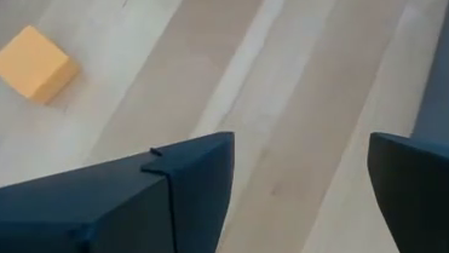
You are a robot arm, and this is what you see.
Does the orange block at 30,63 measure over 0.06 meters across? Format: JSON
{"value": false}

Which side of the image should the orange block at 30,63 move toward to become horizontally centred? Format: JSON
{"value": "right"}

